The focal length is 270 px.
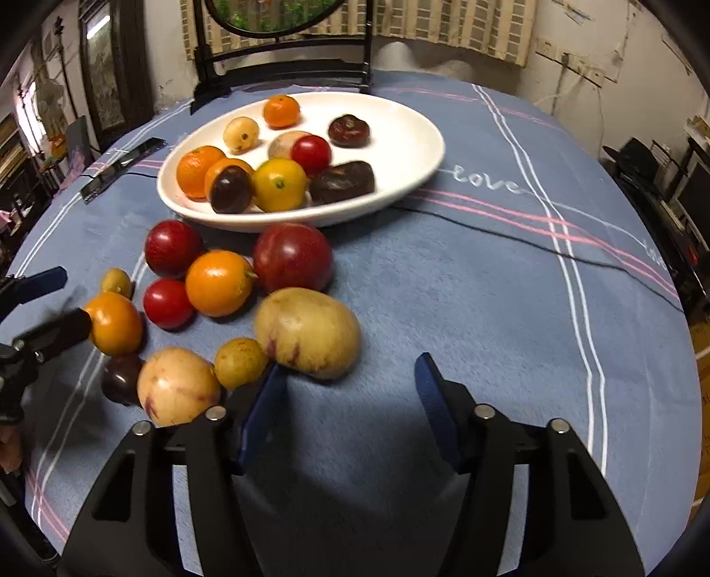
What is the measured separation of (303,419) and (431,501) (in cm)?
6.7

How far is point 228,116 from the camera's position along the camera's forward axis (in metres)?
0.25

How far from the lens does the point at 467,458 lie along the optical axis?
0.195 feet

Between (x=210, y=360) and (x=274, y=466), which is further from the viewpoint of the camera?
(x=210, y=360)

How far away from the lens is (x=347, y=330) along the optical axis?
0.337ft

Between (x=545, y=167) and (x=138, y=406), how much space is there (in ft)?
1.36

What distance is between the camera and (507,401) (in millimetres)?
108

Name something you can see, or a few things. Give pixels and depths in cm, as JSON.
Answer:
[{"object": "large red fruit", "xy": [292, 256], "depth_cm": 12.1}, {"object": "white plate", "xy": [399, 132], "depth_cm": 23.8}, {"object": "pale round fruit", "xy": [177, 385], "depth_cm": 8.9}, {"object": "small yellow fruit", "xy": [240, 362], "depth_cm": 10.1}, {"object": "loose fruits", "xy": [221, 306], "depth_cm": 12.4}, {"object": "big yellow fruit", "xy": [308, 332], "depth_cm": 9.6}]

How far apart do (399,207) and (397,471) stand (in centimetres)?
16.3

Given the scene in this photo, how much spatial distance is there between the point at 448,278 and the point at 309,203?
102 mm

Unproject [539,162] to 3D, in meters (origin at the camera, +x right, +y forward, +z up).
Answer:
(0.220, 0.238, 0.149)

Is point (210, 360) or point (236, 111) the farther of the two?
point (236, 111)

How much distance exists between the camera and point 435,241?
0.546ft

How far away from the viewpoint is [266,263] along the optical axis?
0.12m

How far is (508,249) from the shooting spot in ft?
0.53

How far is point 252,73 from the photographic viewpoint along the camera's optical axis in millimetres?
385

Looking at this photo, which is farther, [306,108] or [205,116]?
[205,116]

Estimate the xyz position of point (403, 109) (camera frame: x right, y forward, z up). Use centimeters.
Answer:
(5.5, 24.1, 19.1)
